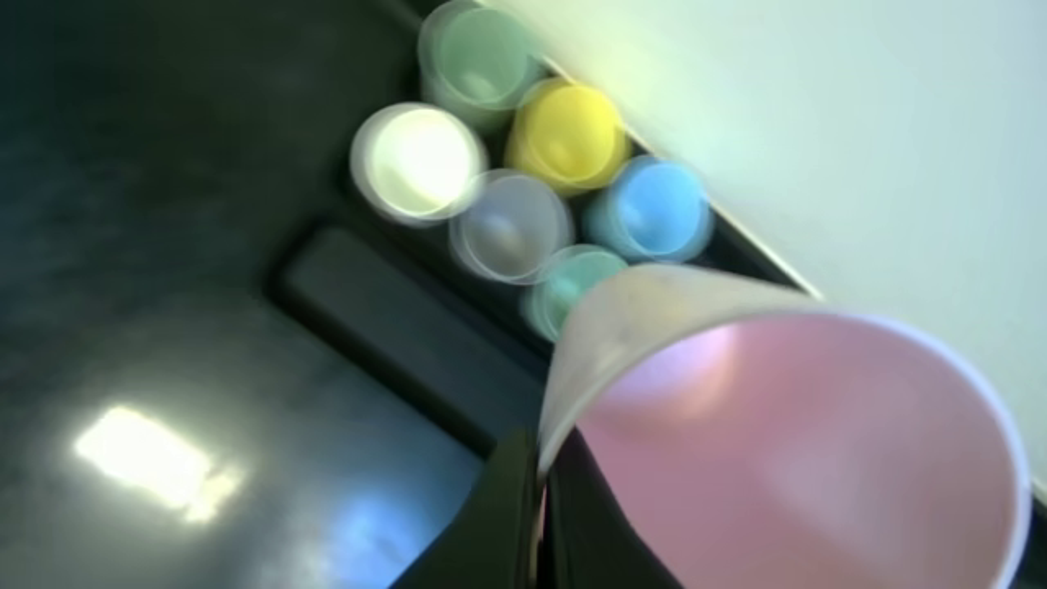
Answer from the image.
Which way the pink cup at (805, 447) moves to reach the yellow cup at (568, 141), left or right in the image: left.
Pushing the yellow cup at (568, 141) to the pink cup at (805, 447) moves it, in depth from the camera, closer
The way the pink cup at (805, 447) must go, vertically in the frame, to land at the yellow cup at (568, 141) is up.
